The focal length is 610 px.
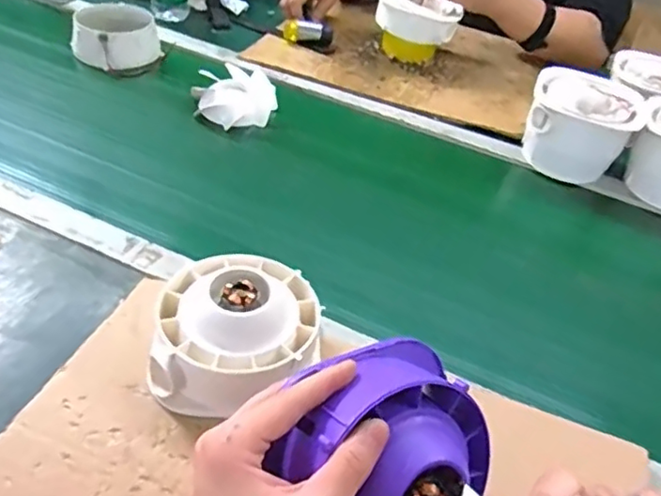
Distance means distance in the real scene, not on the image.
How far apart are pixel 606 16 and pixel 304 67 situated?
535mm

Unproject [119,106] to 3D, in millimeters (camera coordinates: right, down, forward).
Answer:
(-290, -195, 843)

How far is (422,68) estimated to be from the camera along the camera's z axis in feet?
3.248

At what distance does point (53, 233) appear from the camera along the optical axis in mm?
598

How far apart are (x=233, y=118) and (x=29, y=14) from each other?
17.07 inches

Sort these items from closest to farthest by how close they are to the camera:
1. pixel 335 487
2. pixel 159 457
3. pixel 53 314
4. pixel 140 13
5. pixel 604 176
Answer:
pixel 335 487
pixel 159 457
pixel 53 314
pixel 604 176
pixel 140 13

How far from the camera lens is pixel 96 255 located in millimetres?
588

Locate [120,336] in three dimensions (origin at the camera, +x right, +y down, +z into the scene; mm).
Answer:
(-175, 74, 511)

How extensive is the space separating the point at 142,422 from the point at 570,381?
406mm

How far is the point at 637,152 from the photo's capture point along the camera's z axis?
78.1 centimetres

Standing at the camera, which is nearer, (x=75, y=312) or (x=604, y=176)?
(x=75, y=312)

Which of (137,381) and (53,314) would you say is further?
(53,314)

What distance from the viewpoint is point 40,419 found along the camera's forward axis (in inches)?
17.55

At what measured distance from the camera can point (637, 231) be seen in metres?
0.837

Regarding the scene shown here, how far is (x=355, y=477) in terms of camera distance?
30.8cm

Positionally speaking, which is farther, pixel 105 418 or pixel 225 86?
pixel 225 86

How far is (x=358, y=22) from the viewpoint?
1103 mm

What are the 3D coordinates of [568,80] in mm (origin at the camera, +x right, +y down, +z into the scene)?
(314, -221, 807)

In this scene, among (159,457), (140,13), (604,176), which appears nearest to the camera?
(159,457)

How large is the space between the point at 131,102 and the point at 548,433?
26.54 inches

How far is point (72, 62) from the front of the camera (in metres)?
0.898

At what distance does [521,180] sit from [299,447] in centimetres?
61.1

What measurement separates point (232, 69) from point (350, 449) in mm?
656
